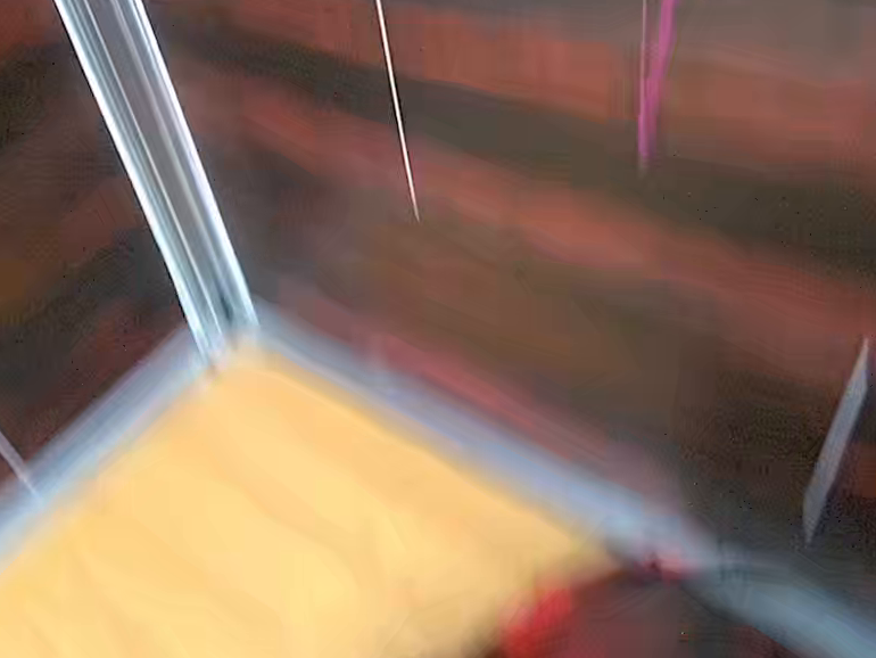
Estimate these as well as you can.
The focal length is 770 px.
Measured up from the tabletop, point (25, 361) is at 4 cm.
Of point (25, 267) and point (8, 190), point (25, 267) is lower.
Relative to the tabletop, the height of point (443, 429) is 0 cm.
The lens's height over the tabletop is 38 cm.
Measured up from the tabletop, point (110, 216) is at 9 cm.
